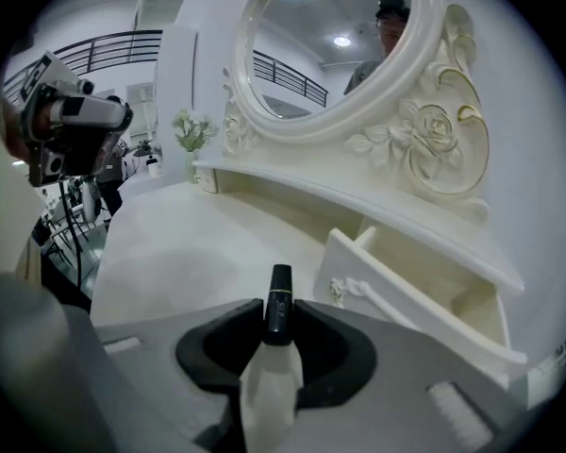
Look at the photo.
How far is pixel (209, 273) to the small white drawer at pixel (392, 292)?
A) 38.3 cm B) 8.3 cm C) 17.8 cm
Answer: C) 17.8 cm
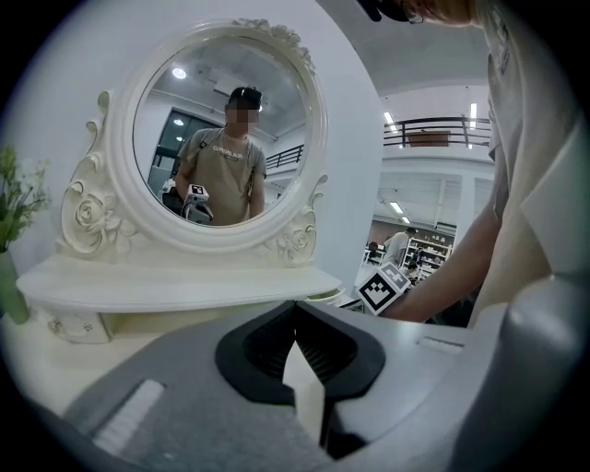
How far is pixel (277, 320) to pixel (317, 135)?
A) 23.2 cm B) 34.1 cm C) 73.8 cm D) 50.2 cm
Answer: D) 50.2 cm
